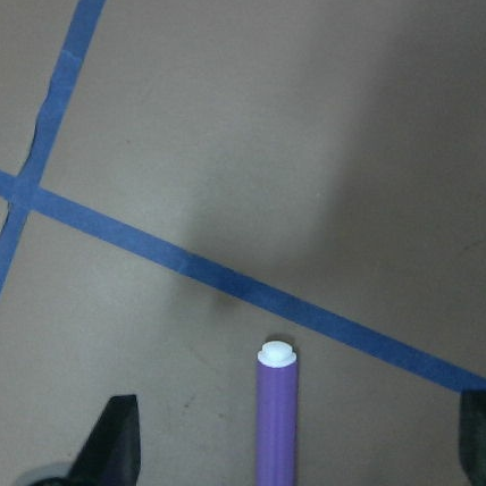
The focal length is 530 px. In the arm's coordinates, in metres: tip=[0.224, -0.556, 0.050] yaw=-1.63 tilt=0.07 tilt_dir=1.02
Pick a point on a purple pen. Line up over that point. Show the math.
Purple pen: at (276, 358)
Going straight down, the gripper lands at: (295, 353)
Offset right in the image ~ -0.008 m
Offset up in the image ~ 0.000 m
Image right, in the arm's axes = (cos(yaw), sin(yaw)) = (cos(-1.63), sin(-1.63)) = (-0.059, -0.998)
Image up, in the arm's axes = (-sin(yaw), cos(yaw)) = (0.998, -0.059)
Move = offset right * image right + offset up * image up = -0.008 * (-0.059, -0.998) + 0.000 * (0.998, -0.059) = (0.000, 0.008) m
New position = tip + move = (0.224, -0.556) + (0.000, 0.008) = (0.224, -0.548) m
Length of the move = sqrt(0.000**2 + 0.008**2) = 0.008 m
Lined up before moving (within 0.02 m)? 0.008 < 0.02, so yes
